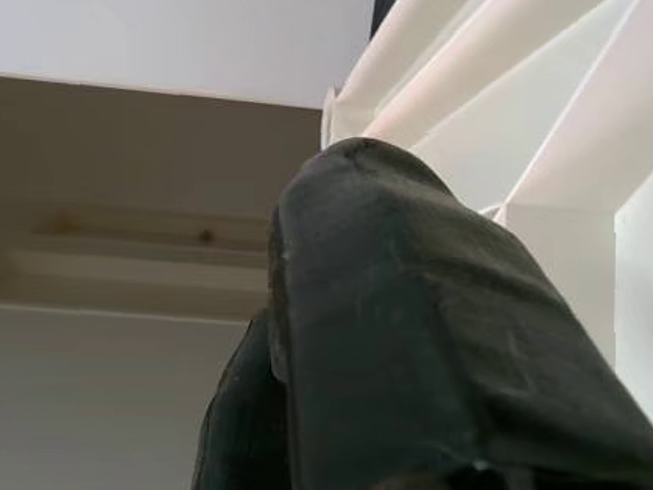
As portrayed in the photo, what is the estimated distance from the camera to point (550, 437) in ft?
0.207

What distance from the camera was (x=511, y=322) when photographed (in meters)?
0.070

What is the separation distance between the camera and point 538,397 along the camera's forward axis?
6.5 cm

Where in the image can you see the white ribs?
(561, 21)

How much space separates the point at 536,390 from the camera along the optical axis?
0.215 ft

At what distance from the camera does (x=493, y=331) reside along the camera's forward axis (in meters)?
0.068
